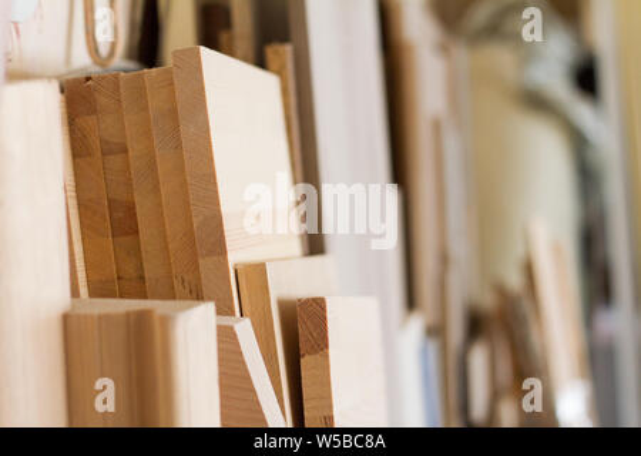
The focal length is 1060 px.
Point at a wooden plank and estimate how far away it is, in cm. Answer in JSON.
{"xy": [234, 167], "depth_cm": 98.8}
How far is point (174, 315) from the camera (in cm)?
79.9
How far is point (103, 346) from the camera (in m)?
0.823
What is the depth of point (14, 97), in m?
0.807
